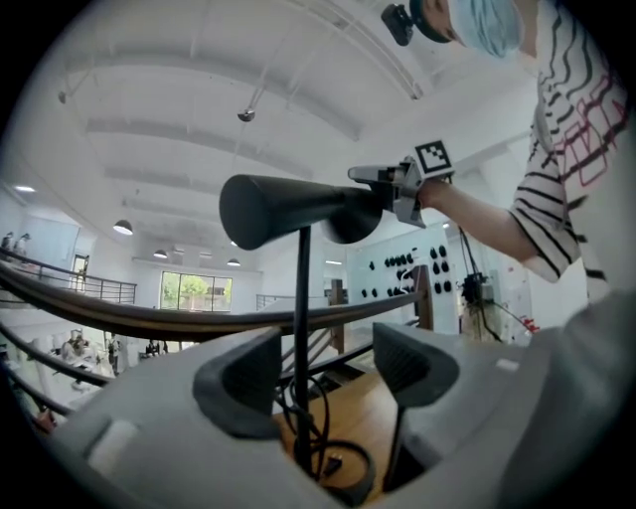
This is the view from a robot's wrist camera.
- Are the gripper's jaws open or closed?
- Open
- Tell me if pixel [324, 163] is farther away than the point near [301, 328]. Answer yes or no.
- yes
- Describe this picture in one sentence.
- A fisheye view from between two dark gripper jaws shows a black rounded object on a thin pole, with a masked person in a striped shirt holding a device beside it in a bright white hall.
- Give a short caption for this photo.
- Gripper view of a black object on a pole
